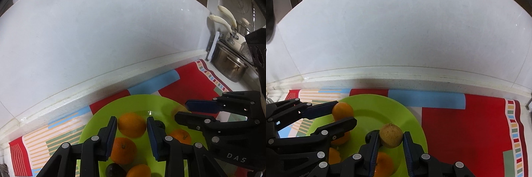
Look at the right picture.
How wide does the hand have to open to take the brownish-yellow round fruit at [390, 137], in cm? Best guess: 2.4 cm.
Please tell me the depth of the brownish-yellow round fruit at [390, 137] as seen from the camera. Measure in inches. Roughly 4.3 in.
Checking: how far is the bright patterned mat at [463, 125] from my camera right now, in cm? 17.2 cm or so.
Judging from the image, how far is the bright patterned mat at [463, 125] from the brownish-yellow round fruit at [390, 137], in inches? ~5.7 in
